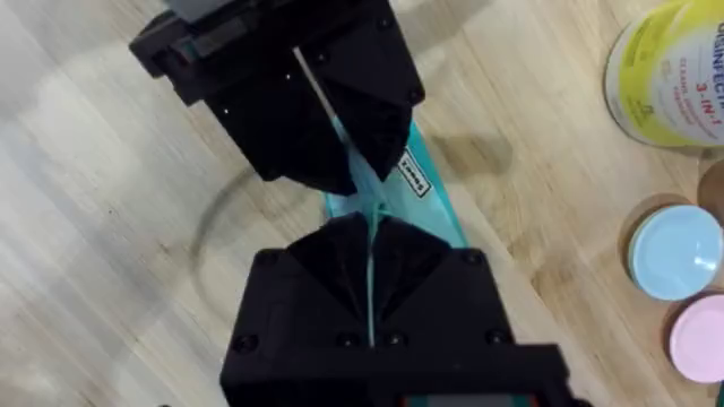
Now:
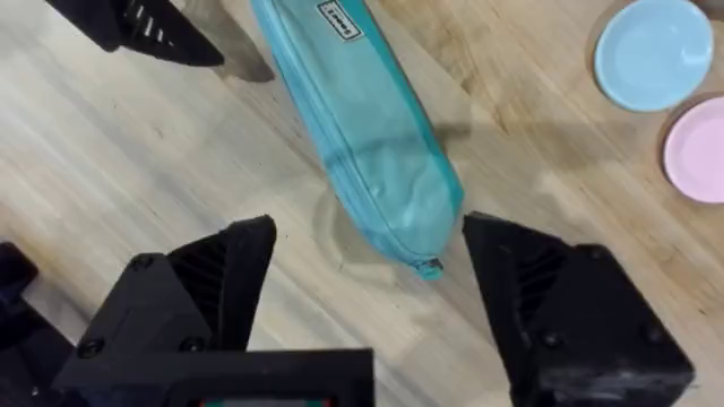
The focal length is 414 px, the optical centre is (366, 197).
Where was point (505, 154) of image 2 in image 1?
[536, 317]
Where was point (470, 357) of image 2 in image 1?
out of view
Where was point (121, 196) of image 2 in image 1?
[98, 314]
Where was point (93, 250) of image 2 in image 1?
[42, 375]
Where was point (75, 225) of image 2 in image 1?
[21, 343]
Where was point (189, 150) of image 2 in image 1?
[200, 273]
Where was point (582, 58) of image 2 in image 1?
[615, 240]
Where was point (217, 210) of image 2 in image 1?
[222, 343]
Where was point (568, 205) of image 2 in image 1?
[583, 370]
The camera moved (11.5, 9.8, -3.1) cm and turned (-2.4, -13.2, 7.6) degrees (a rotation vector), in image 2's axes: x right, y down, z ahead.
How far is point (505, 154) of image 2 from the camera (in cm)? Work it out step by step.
In image 1: (536, 317)
Lens distortion: small
Corrected for the turn = (536, 317) rotated by (2.4, 13.2, -7.6) degrees = (675, 281)
Shift in x = 675 - 505 = 170 px
Pixels from centre = 675 - 366 = 309 px
Depth = (focal length × move right - pixels from centre × move ahead) / shift = (414 × 11.5 - 309 × (-3.1)) / 170 = (4761 - (-957.9)) / 170 = 5718.9 / 170 = 33.6 cm
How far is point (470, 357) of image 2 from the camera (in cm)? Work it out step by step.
In image 1: out of view, so can't triangulate
Depth by eye ≈ 37.6 cm
